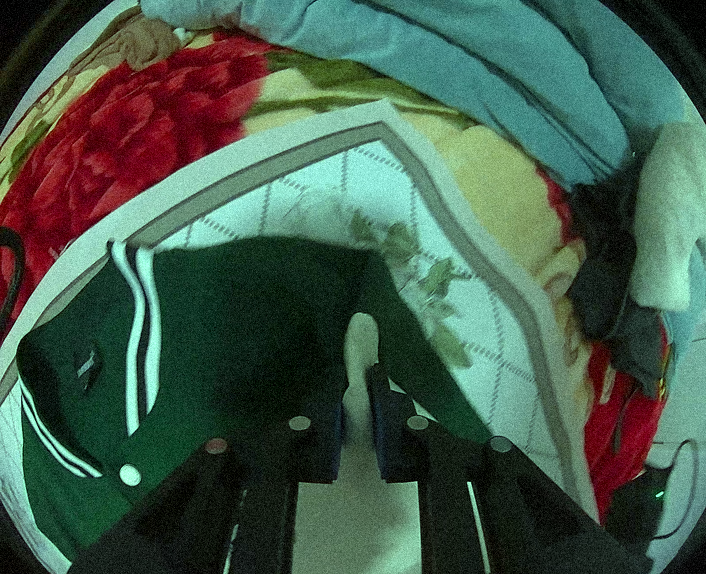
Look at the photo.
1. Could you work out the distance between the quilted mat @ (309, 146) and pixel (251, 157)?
3.5 centimeters
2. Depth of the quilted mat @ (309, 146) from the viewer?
14.5 centimeters
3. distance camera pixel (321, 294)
12.5 centimeters
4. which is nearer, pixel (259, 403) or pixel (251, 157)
pixel (259, 403)
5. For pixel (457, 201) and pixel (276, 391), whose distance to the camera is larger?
pixel (457, 201)
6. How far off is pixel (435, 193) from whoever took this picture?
15.7 centimeters
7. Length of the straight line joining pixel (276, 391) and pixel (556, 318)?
18.9 centimeters
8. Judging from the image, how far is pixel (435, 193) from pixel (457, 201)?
1.6 centimeters
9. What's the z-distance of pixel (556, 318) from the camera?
15.8 centimeters
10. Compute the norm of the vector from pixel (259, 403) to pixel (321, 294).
5.7 centimeters
